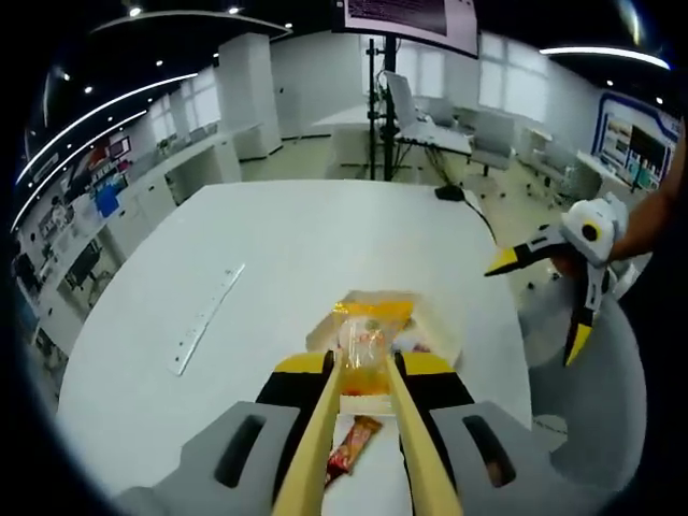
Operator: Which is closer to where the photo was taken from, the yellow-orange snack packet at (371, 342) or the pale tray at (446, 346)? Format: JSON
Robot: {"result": "yellow-orange snack packet"}
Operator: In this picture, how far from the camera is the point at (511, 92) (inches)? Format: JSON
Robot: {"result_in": 108.2}
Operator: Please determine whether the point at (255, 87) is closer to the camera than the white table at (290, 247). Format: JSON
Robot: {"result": false}
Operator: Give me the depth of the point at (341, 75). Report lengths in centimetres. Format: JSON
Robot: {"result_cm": 323.1}
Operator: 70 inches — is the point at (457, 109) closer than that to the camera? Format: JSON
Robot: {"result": false}
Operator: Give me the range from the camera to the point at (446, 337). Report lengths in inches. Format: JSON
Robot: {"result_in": 12.0}
